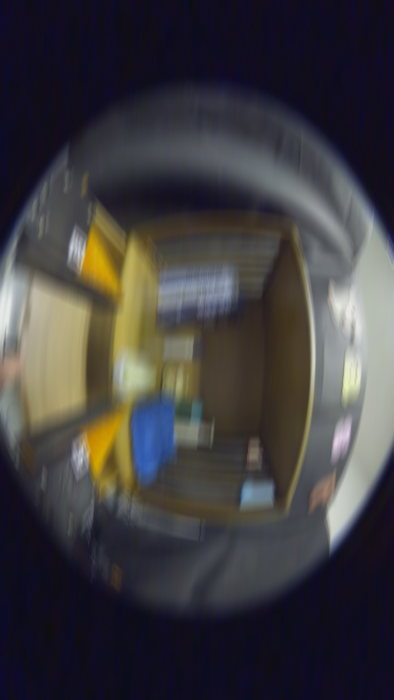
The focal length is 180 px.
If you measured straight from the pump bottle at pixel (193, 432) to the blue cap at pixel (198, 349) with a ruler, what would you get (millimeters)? 259 mm or so.
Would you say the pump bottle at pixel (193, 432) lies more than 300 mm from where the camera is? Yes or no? Yes.
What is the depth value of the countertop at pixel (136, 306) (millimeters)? I'd estimate 369 mm.
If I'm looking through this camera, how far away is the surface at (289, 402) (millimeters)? It's roughly 317 mm from the lens.
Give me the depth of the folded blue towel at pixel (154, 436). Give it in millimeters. Approximately 352 mm.
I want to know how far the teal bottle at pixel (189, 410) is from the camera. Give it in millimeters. The depth is 515 mm.
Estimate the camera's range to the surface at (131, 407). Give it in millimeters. It's roughly 350 mm from the lens.
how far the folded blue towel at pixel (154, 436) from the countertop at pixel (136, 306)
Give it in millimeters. Roughly 286 mm.
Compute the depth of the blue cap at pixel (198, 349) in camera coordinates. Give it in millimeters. It's roughly 529 mm from the lens.
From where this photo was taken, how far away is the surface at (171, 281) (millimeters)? It's about 473 mm away.
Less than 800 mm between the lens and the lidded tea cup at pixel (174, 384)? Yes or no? Yes.
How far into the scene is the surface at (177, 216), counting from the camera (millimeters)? Maybe 603 mm.
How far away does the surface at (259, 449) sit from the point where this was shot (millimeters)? It's about 507 mm away.
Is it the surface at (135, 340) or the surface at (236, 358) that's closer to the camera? The surface at (135, 340) is nearer the lens.
